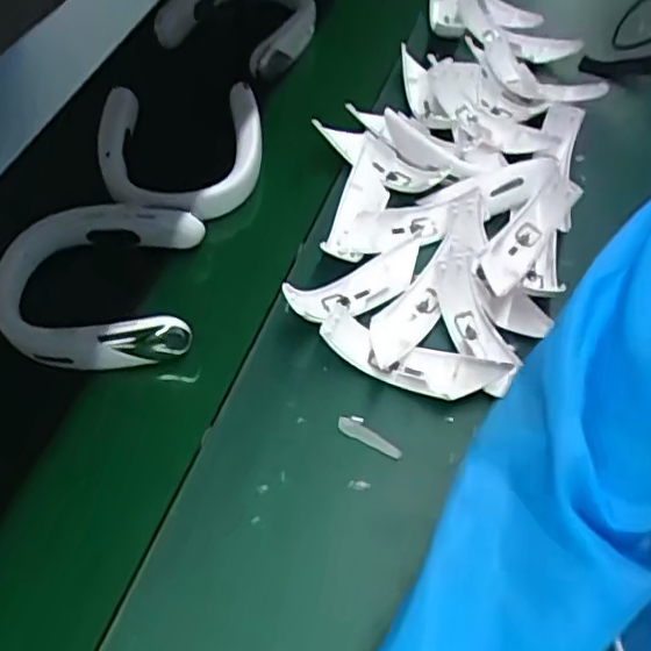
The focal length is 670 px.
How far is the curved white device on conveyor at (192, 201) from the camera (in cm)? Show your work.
Edges: (97, 151), (262, 151)
Physical size ≈ 19.4 cm
Size in the image = 262 - 97 = 165 px
Depth = focal length · physical size / size in the image = 670 · 19.4 / 165 = 78.8 cm
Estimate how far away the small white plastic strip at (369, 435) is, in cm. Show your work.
Edges: (338, 420), (401, 452)
Physical size ≈ 6.6 cm
Size in the image = √((401 - 338)² + (452 - 420)²) = 71 px
Depth = focal length · physical size / size in the image = 670 · 6.6 / 71 = 62.3 cm
